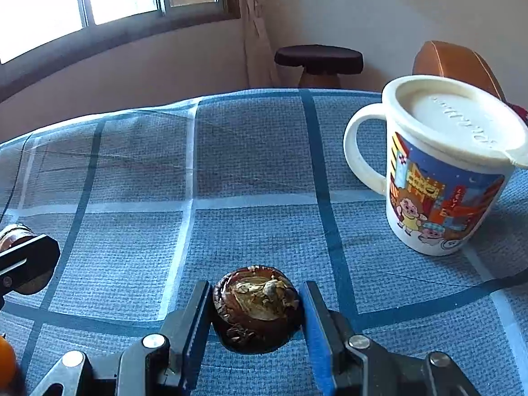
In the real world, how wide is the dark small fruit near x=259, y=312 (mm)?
Just about 35 millimeters.
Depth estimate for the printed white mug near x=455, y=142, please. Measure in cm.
Around 10.2 centimeters.
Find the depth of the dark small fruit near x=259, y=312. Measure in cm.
Maybe 10.2 centimeters.
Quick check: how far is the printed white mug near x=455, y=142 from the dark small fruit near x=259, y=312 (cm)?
About 11.6 centimeters, straight-line.
